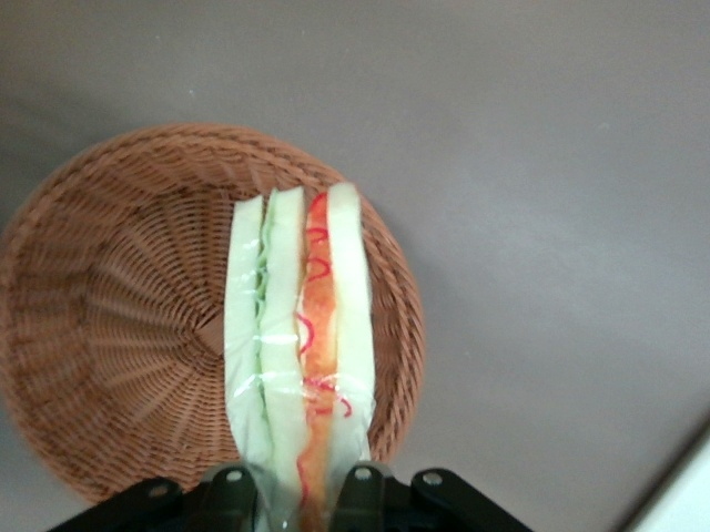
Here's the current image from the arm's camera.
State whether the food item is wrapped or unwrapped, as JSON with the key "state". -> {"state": "wrapped"}
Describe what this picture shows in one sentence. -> A black gripper holds a sandwich-like item in clear plastic over a round brown wicker basket on a grey surface.
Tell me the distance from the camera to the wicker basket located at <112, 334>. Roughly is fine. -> 317 mm
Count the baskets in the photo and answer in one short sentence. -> There is one basket.
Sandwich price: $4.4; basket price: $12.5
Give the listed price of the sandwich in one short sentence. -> The sandwich costs $4.4.
